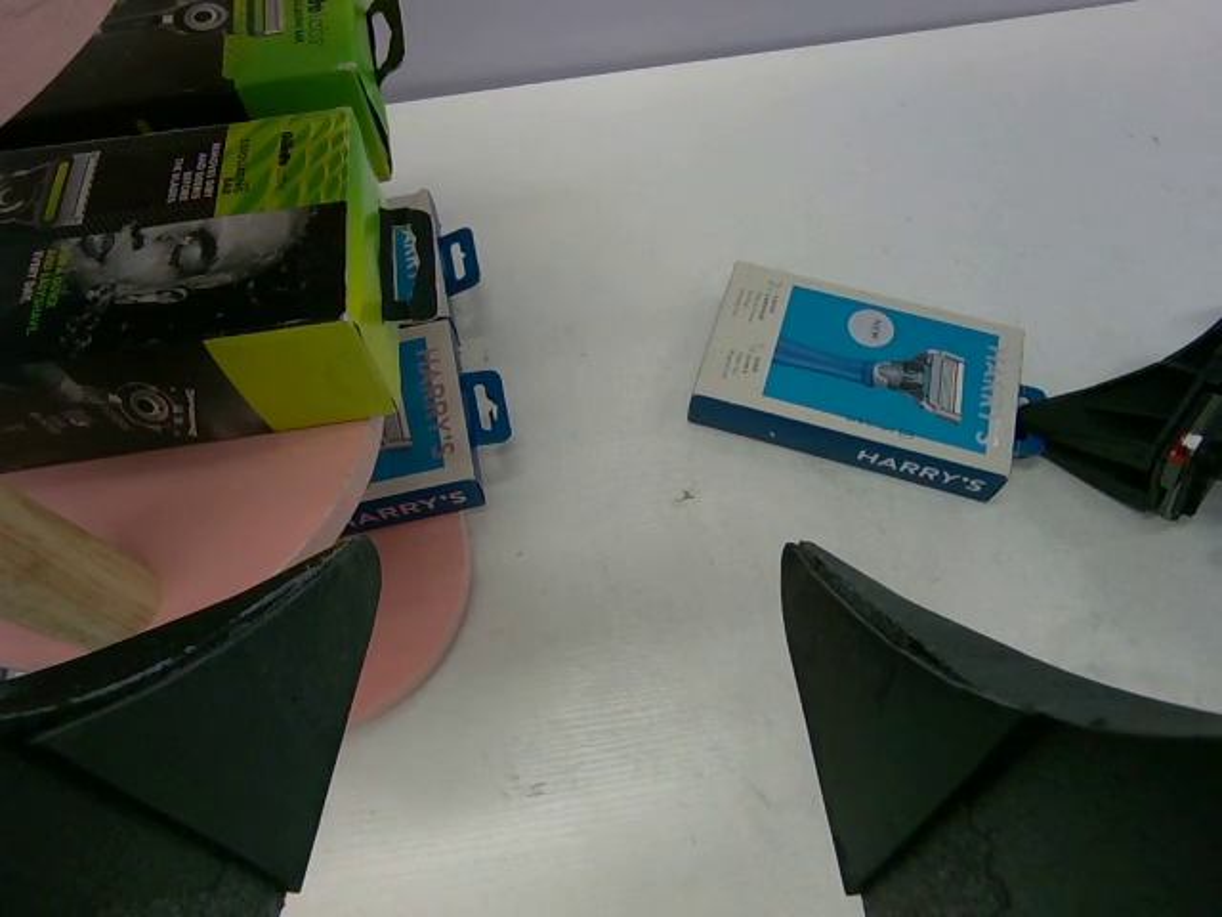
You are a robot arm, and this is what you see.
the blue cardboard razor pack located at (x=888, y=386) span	7.3 inches
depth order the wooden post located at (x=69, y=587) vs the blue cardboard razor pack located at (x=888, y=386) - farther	the blue cardboard razor pack
